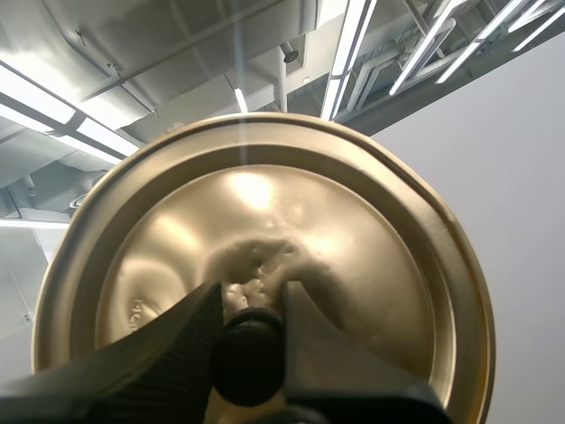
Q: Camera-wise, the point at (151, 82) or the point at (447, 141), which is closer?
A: The nearer one is the point at (447, 141).
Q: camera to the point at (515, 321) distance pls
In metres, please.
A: I'd say 0.313 metres.
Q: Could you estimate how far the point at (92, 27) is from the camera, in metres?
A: Depth: 0.402 metres.
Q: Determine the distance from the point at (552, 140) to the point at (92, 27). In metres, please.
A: Looks like 0.505 metres.
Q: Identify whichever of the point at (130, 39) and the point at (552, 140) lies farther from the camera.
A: My answer is the point at (130, 39).
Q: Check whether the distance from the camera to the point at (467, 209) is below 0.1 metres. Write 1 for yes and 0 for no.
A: 0
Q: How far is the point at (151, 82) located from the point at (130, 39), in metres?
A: It comes to 0.068 metres.
